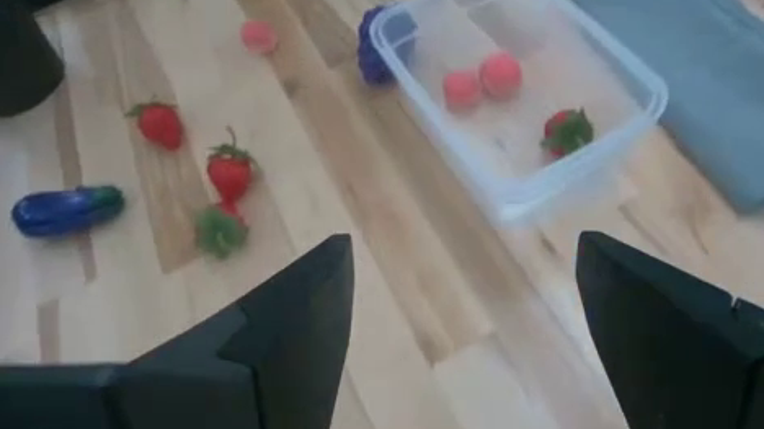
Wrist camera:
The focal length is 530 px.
[INFO] the round pink fruit at pixel (500,67) breadth: 3.1 centimeters
[INFO] distance from the round pink fruit at pixel (500,67) to the red strawberry at pixel (159,123): 27.2 centimeters
[INFO] the red strawberry at pixel (159,123) est. width: 4.1 centimeters
[INFO] the red strawberry at pixel (159,123) camera range: 42.1 centimeters
